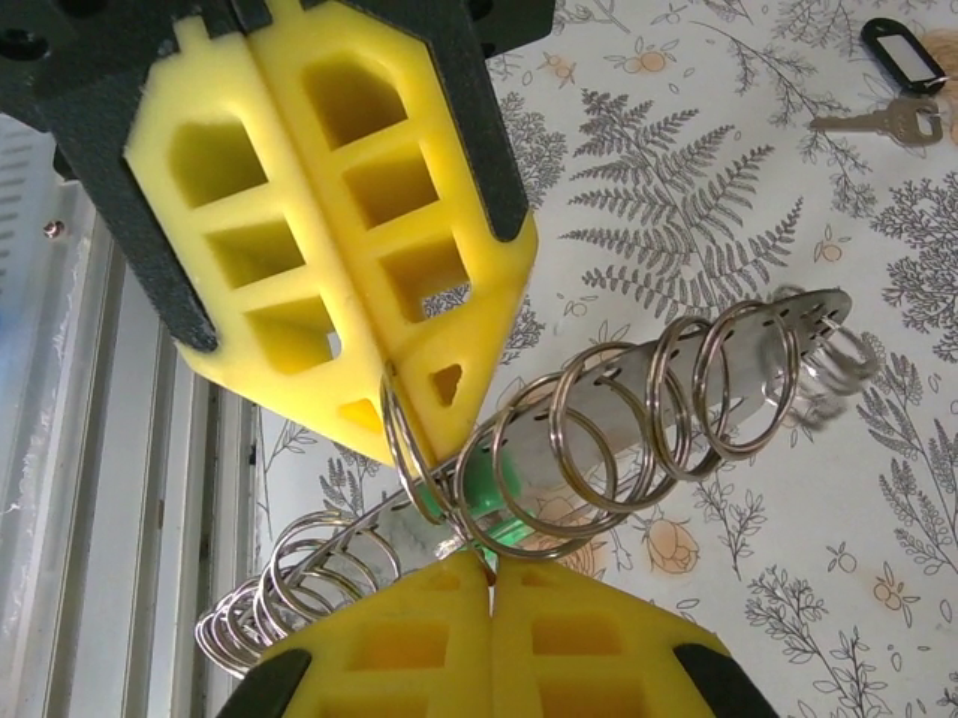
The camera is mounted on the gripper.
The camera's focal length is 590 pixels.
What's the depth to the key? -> 253 millimetres
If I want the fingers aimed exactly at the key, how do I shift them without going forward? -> Right 181 millimetres, up 59 millimetres
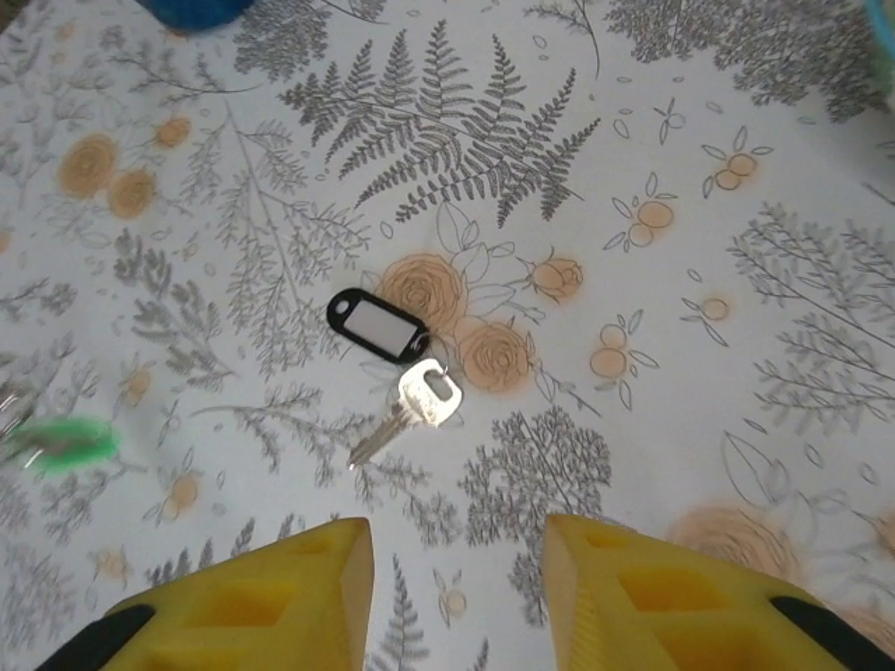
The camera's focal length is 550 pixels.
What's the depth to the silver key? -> 215 millimetres
